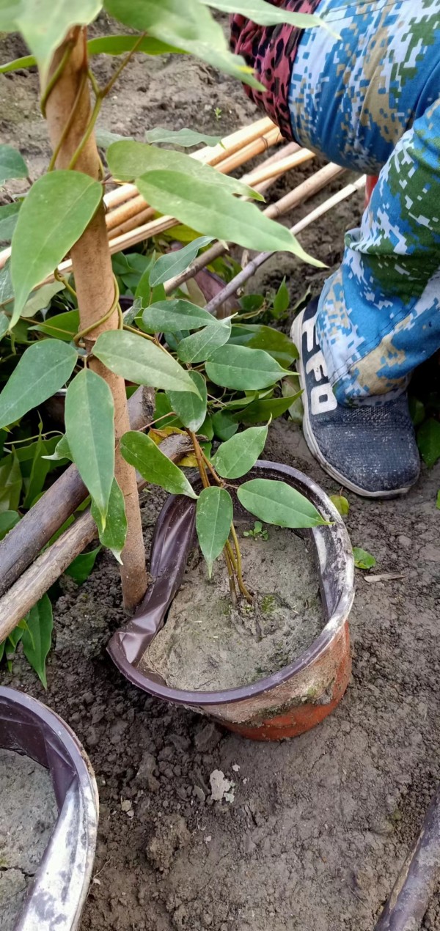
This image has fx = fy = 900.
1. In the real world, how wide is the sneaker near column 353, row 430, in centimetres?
11.7
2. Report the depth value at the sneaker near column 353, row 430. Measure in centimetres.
97.3
